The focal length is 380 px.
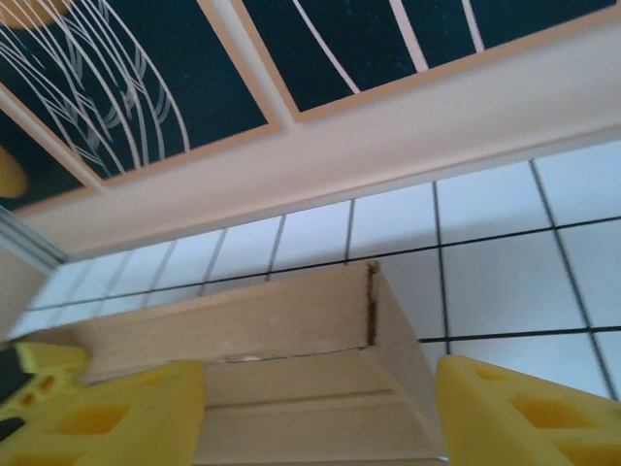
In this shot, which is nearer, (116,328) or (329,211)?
(116,328)

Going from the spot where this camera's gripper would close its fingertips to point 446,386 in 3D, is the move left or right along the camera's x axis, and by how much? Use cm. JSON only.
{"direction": "right", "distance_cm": 2.9}

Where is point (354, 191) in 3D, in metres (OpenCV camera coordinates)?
(0.057, -0.058, 0.493)

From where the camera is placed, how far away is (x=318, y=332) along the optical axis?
0.187m

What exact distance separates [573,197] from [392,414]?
10.09 inches

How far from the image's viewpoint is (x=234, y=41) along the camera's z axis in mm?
400

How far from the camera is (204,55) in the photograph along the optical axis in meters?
0.418

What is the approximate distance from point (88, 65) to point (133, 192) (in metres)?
0.205

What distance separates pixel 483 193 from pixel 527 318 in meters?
0.149

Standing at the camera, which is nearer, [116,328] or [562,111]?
[116,328]

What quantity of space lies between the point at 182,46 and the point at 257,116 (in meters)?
0.109

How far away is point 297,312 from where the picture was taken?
0.657 feet

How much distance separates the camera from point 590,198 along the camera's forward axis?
342 millimetres

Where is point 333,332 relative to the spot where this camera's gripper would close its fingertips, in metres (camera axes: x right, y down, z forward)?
(0.009, 0.011, 0.090)

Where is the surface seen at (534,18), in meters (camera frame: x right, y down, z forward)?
(0.202, -0.197, 0.342)

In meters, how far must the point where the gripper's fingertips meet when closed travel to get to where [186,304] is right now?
0.171

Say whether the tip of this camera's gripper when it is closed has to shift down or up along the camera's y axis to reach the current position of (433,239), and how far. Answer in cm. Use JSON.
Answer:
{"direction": "up", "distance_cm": 3.2}

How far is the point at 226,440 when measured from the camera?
33.9cm

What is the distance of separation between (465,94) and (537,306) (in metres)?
0.229

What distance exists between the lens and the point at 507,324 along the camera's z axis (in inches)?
11.91

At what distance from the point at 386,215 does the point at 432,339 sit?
0.535 ft

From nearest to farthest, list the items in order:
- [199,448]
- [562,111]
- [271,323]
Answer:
1. [271,323]
2. [199,448]
3. [562,111]

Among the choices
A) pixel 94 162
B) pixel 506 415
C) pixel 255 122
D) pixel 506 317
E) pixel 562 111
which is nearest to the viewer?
pixel 506 415

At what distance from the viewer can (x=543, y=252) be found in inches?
12.91

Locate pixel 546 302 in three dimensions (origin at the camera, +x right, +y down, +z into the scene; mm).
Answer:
(187, 52, 301)

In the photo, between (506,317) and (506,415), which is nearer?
(506,415)

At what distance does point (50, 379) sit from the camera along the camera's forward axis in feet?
0.763
